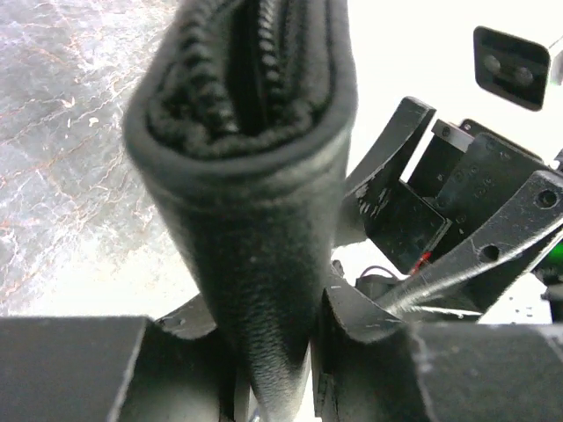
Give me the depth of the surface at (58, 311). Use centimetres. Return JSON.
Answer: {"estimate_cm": 28.8}
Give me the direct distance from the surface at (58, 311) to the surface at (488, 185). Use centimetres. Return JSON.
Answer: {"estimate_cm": 33.3}
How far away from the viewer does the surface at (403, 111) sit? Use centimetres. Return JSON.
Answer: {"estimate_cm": 20.6}
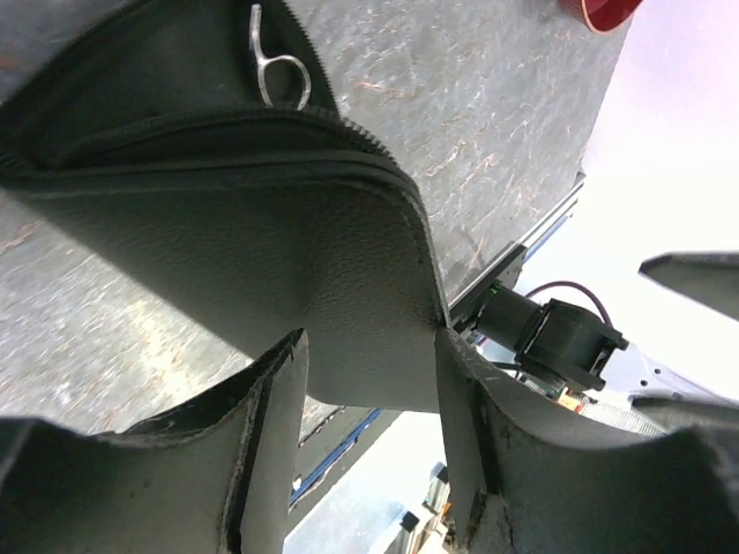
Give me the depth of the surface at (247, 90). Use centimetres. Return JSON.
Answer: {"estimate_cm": 16.5}
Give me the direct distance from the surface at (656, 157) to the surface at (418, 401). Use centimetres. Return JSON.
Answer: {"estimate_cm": 56.1}
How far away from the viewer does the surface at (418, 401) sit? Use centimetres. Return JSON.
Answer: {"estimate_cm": 24.5}
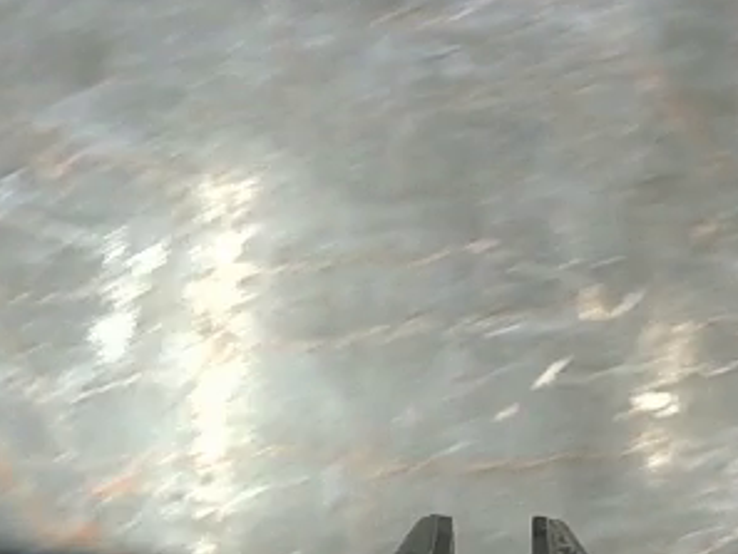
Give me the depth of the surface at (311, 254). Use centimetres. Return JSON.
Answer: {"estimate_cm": 21.0}
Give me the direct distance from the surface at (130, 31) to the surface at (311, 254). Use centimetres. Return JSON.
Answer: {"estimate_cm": 5.6}
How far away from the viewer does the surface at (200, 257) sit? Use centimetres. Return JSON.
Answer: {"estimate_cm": 21.4}
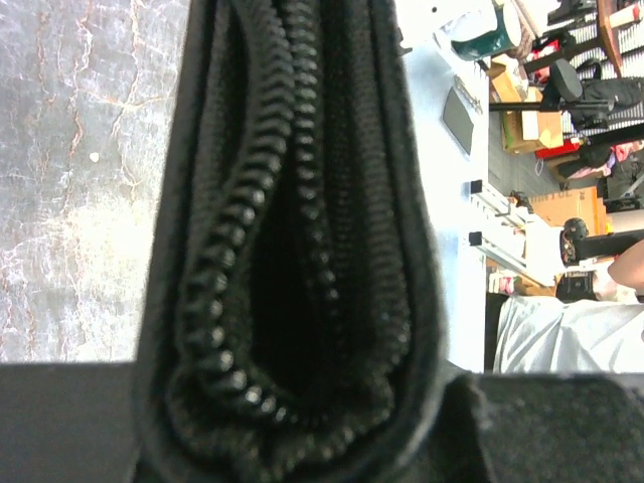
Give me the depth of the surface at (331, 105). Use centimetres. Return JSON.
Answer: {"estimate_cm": 7.3}
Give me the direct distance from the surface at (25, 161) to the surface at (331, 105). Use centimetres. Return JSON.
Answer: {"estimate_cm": 31.3}
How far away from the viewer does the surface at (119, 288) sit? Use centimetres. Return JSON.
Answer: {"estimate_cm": 32.6}
